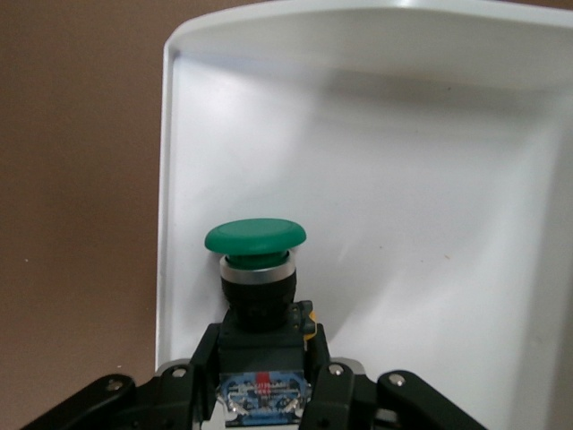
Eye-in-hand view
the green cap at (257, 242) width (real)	3.6 centimeters.
